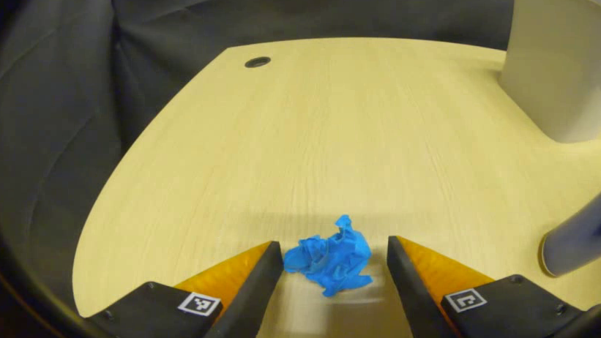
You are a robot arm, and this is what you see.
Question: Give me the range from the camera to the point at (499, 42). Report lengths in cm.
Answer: 44.4 cm from the camera.

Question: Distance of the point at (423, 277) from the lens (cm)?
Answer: I'd say 9.6 cm.

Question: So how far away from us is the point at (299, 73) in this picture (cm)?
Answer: Somewhere near 36.8 cm.

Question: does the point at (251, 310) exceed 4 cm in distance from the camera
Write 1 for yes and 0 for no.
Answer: 1

